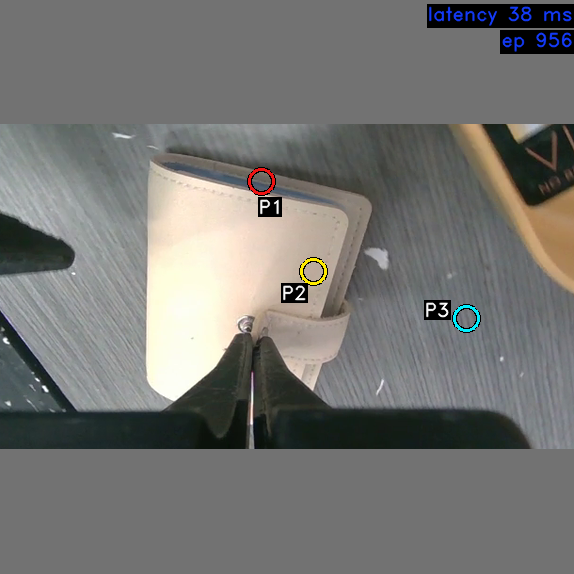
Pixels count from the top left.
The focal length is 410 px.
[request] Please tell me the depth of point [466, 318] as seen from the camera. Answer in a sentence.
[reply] The distance between the lens and point [466, 318] is 163 millimetres.
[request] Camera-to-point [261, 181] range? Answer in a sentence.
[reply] The z-distance from the camera to point [261, 181] is 143 millimetres.
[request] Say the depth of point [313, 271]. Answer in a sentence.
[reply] In this image, the depth of point [313, 271] is roughly 138 millimetres.
